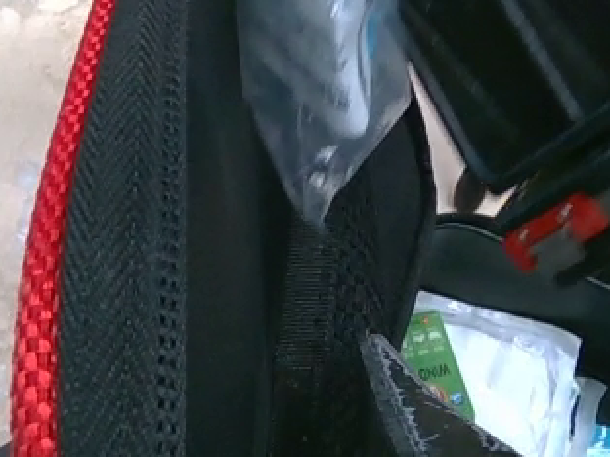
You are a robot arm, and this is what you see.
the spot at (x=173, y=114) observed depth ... 3.6 inches
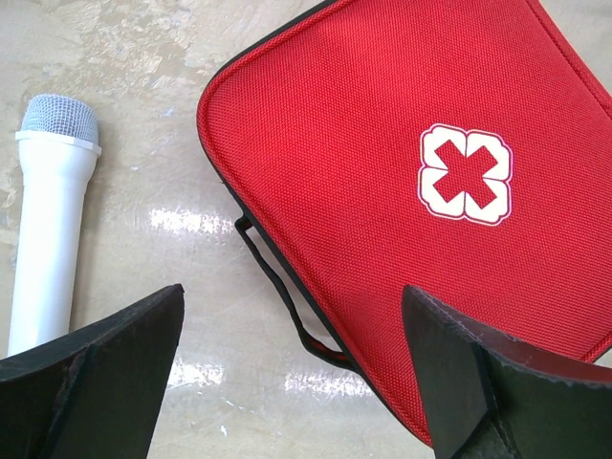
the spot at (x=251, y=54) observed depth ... 8.0 inches
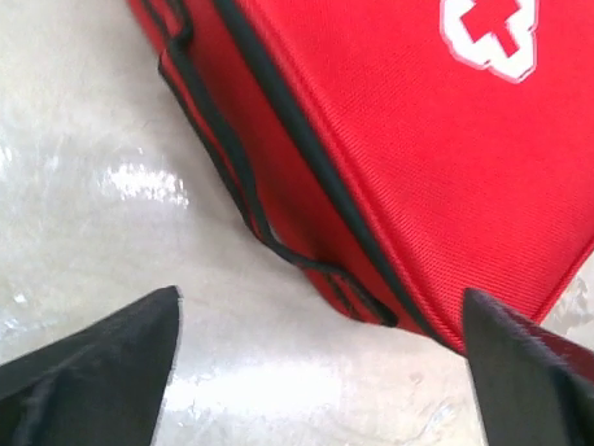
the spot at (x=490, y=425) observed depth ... 4.5 inches
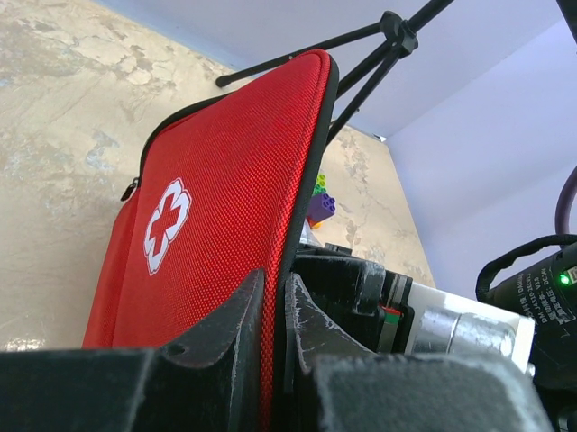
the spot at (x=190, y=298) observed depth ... 6.3 inches
